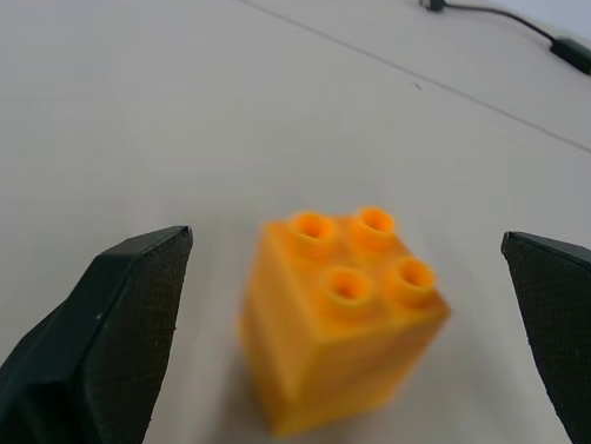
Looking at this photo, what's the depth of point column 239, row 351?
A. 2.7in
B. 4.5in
B
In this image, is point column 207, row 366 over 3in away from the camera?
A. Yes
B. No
A
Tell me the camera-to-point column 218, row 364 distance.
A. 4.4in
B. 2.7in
A
